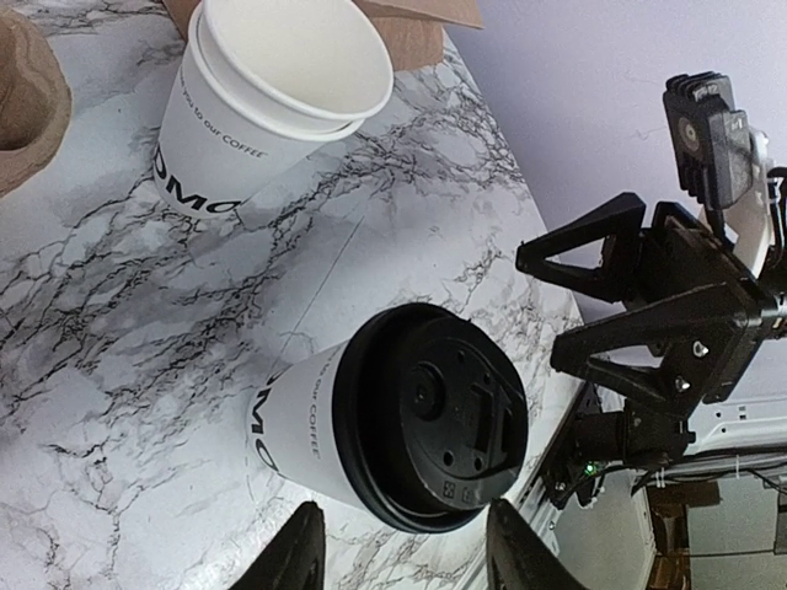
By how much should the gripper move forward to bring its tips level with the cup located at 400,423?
The cup located at 400,423 is 3.3 centimeters ahead.

